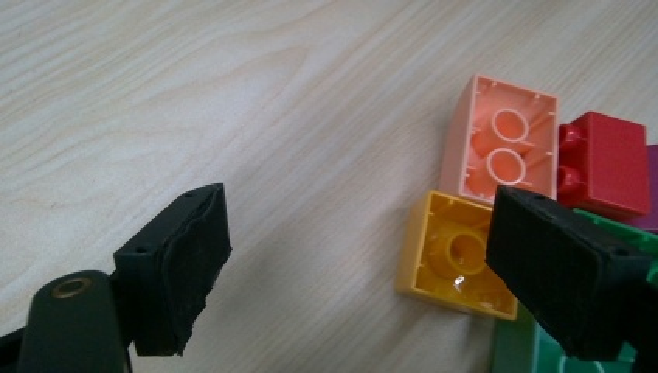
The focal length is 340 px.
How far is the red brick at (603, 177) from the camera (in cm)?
11.2
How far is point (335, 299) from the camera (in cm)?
11.6
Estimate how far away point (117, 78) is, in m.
0.14
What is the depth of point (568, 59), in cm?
15.7
